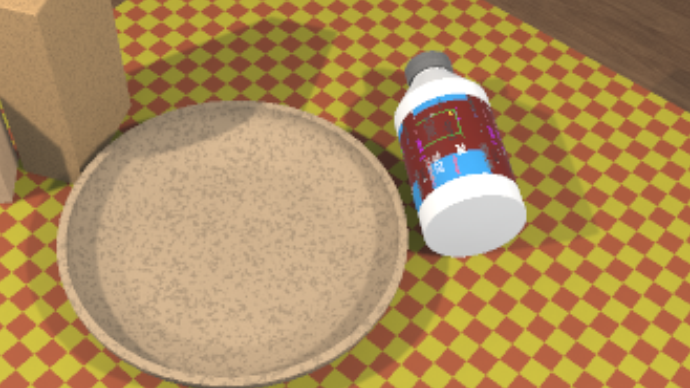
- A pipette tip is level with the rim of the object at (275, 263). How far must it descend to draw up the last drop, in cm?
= 2.2
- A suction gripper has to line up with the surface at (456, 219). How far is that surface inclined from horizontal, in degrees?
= 90
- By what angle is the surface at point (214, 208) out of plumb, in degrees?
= 90
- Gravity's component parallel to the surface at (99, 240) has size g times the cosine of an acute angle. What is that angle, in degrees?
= 67
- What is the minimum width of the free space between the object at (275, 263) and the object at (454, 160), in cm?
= 0.7
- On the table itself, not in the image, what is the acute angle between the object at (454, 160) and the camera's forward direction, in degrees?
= 13
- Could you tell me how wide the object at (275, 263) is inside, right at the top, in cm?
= 18.9
